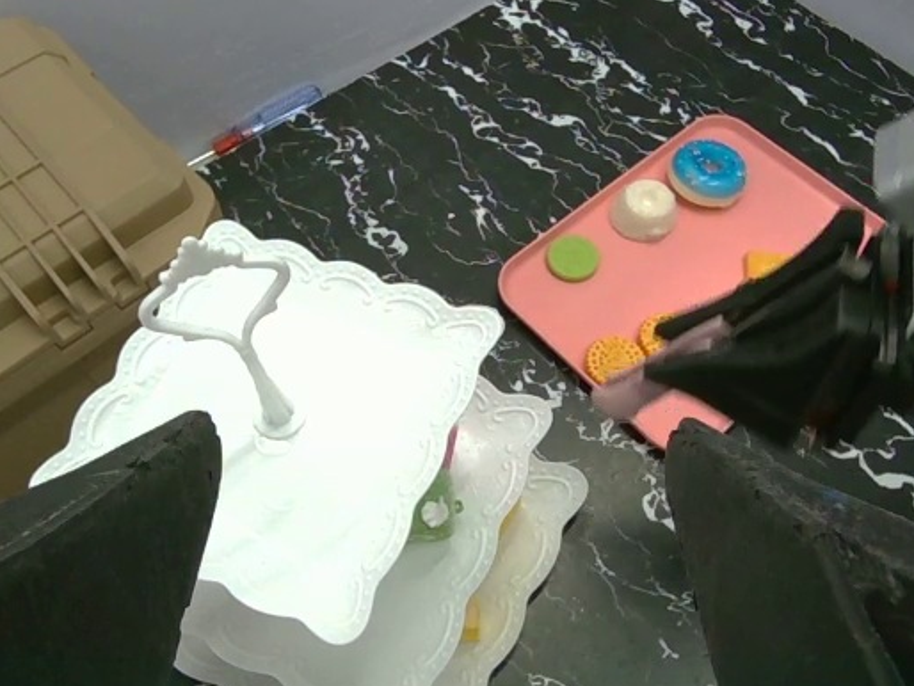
[request] What's the distance to the green disc from the camera position? Spell it out.
[reply] six hundred fifty-five millimetres
[request] What's the distance to the blue-topped pastry located at column 708, row 171 from the camera position? Spell it out.
[reply] six hundred seventy-six millimetres
[request] To pick up the blue-topped pastry located at column 708, row 171, how wide is it across? Spell it out.
[reply] sixty-six millimetres
